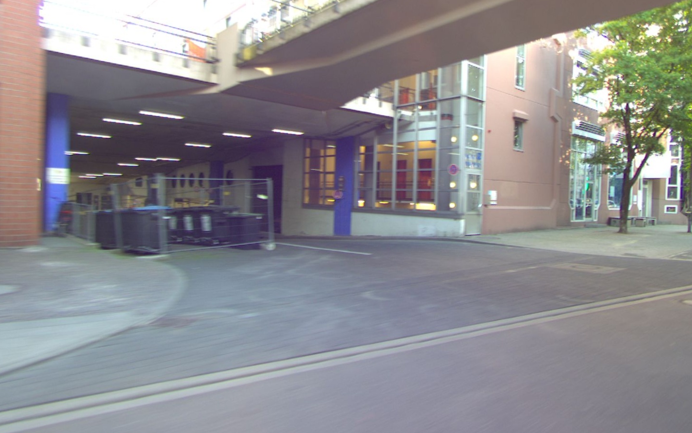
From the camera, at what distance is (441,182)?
66.8ft

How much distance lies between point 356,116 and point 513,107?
258 inches

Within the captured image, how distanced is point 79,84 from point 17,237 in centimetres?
532

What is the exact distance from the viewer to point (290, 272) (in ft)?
29.8

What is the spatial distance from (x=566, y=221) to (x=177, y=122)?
18.9 m

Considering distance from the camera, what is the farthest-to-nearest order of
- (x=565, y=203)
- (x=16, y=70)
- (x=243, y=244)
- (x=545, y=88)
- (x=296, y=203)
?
(x=296, y=203)
(x=565, y=203)
(x=545, y=88)
(x=243, y=244)
(x=16, y=70)

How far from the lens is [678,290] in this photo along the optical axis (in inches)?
330

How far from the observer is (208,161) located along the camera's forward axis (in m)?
36.3

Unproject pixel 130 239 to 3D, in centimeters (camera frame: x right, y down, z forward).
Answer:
(-613, 62, 1334)

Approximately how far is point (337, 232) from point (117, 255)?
12.9 metres

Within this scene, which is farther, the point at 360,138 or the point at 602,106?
the point at 602,106

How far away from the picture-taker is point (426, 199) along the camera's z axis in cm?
2354

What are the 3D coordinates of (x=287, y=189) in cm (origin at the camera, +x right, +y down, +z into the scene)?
(-327, -143, 2622)

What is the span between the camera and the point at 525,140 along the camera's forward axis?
20.9 meters

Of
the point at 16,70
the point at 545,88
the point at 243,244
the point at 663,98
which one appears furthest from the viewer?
the point at 545,88

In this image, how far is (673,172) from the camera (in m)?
30.0

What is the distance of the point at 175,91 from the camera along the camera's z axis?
1471 cm

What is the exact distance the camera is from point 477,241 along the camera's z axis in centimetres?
1647

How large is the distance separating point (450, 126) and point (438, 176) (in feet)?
6.86

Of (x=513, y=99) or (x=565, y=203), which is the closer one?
(x=513, y=99)

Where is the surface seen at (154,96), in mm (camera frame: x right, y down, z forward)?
(-6106, -3690, 14826)

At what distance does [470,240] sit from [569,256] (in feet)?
13.9

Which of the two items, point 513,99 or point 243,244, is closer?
point 243,244
